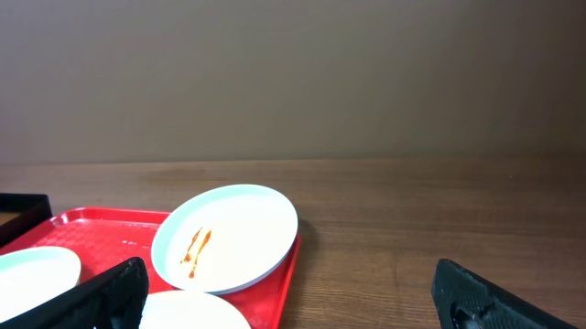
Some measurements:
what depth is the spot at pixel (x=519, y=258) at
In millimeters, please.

~337 millimeters

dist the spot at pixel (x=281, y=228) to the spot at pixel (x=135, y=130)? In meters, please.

~0.455 meters

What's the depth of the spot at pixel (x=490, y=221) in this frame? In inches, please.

~15.8 inches

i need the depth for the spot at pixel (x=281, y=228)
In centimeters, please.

~38.7 centimeters

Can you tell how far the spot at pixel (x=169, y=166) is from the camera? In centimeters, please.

~64.9 centimeters

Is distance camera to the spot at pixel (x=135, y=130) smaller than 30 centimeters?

nope

